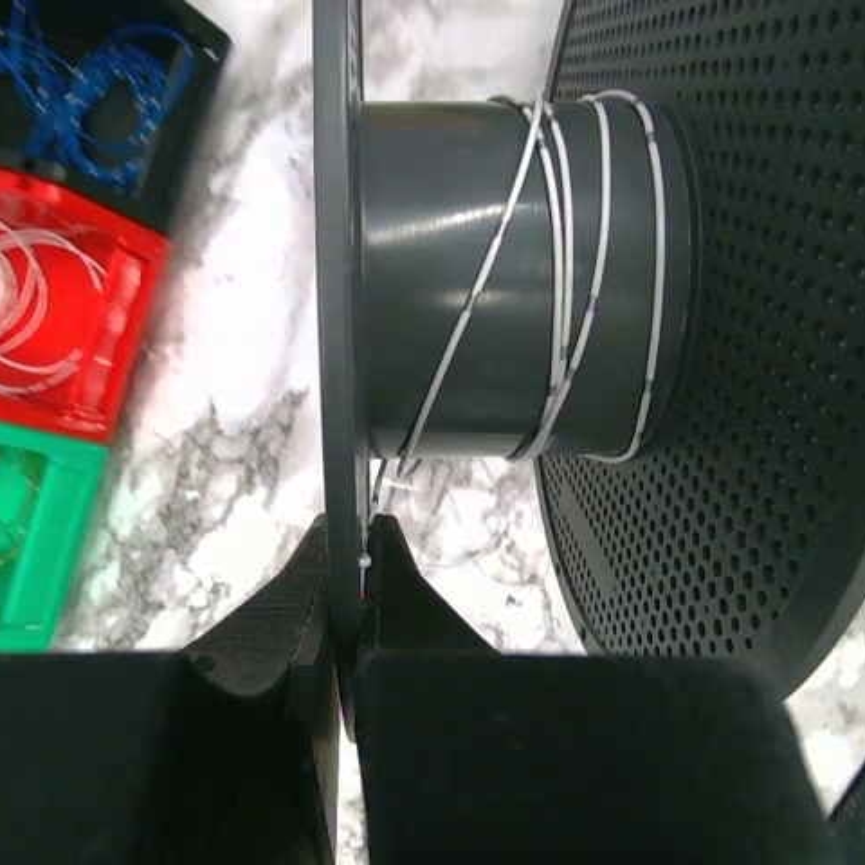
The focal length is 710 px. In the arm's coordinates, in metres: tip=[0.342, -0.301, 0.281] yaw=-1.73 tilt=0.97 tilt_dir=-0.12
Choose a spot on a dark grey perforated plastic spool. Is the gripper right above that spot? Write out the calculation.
Dark grey perforated plastic spool: at (458, 269)
Going straight down, the gripper lands at: (406, 518)
Offset right in the image ~ 0.021 m
Offset up in the image ~ 0.049 m
Image right, in the arm's axes = (cos(yaw), sin(yaw)) = (cos(-1.73), sin(-1.73)) = (-0.159, -0.987)
Image up, in the arm's axes = (-sin(yaw), cos(yaw)) = (0.987, -0.159)
Move = offset right * image right + offset up * image up = 0.021 * (-0.159, -0.987) + 0.049 * (0.987, -0.159) = (0.045, -0.029) m
Goal = tip + move = (0.342, -0.301) + (0.045, -0.029) = (0.387, -0.330) m
Distance to move = sqrt(0.045**2 + (-0.029)**2) = 0.054 m
Lined up (within 0.02 m)? 0.054 >= 0.02, so no
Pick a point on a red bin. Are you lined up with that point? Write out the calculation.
Red bin: at (127, 352)
Going straight down, the gripper lands at: (406, 518)
Offset right in the image ~ -0.153 m
Offset up in the image ~ 0.092 m
Image right, in the arm's axes = (cos(yaw), sin(yaw)) = (cos(-1.73), sin(-1.73)) = (-0.159, -0.987)
Image up, in the arm's axes = (-sin(yaw), cos(yaw)) = (0.987, -0.159)
Move = offset right * image right + offset up * image up = -0.153 * (-0.159, -0.987) + 0.092 * (0.987, -0.159) = (0.115, 0.136) m
Goal = tip + move = (0.342, -0.301) + (0.115, 0.136) = (0.457, -0.165) m
Distance to move = sqrt(0.115**2 + 0.136**2) = 0.178 m
Lined up (within 0.02 m)? 0.178 >= 0.02, so no
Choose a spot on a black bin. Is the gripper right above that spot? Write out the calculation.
Black bin: at (199, 112)
Going straight down, the gripper lands at: (406, 518)
Offset right in the image ~ -0.114 m
Offset up in the image ~ 0.227 m
Image right, in the arm's axes = (cos(yaw), sin(yaw)) = (cos(-1.73), sin(-1.73)) = (-0.159, -0.987)
Image up, in the arm's axes = (-sin(yaw), cos(yaw)) = (0.987, -0.159)
Move = offset right * image right + offset up * image up = -0.114 * (-0.159, -0.987) + 0.227 * (0.987, -0.159) = (0.242, 0.076) m
Goal = tip + move = (0.342, -0.301) + (0.242, 0.076) = (0.584, -0.225) m
Distance to move = sqrt(0.242**2 + 0.076**2) = 0.254 m
Lined up (within 0.02 m)? 0.254 >= 0.02, so no
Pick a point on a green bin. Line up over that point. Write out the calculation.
Green bin: at (65, 541)
Going straight down, the gripper lands at: (406, 518)
Offset right in the image ~ -0.185 m
Offset up in the image ~ -0.013 m
Image right, in the arm's axes = (cos(yaw), sin(yaw)) = (cos(-1.73), sin(-1.73)) = (-0.159, -0.987)
Image up, in the arm's axes = (-sin(yaw), cos(yaw)) = (0.987, -0.159)
Move = offset right * image right + offset up * image up = -0.185 * (-0.159, -0.987) + (-0.013) * (0.987, -0.159) = (0.017, 0.185) m
Goal = tip + move = (0.342, -0.301) + (0.017, 0.185) = (0.359, -0.116) m
Distance to move = sqrt(0.017**2 + 0.185**2) = 0.186 m
Lined up already (within 0.02 m)? 0.186 >= 0.02, so no
